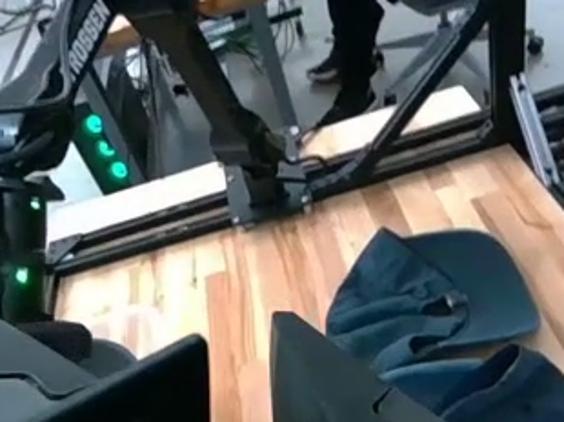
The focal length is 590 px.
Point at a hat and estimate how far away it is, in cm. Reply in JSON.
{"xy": [432, 297], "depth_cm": 70.0}
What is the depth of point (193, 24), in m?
0.666
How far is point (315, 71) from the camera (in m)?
2.791
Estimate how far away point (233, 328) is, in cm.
80.3
